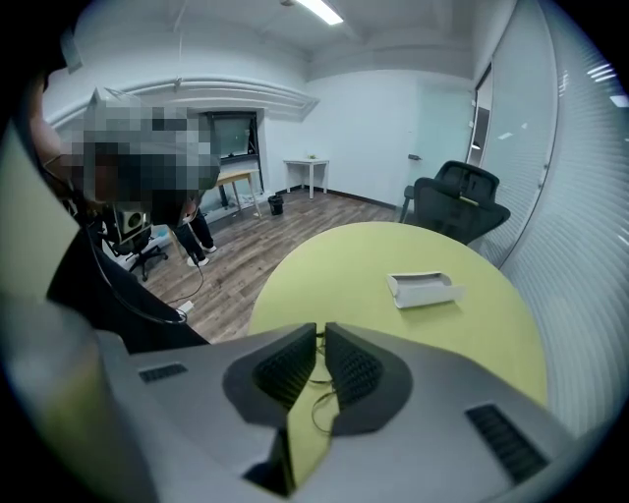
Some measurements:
If I'm looking through this camera, how far away is the spot at (436, 186)? (in m)
0.567m
If I'm looking through this camera, how far away is the spot at (321, 139)? (in m)
2.726m
If I'm looking through this camera, how far away is the spot at (323, 226)? (in m)
2.068m
If I'm looking through this camera, how far away is the spot at (325, 317)? (in m)
0.266m
If I'm looking through this camera, how far away is the spot at (445, 246)? (in m)
0.452m
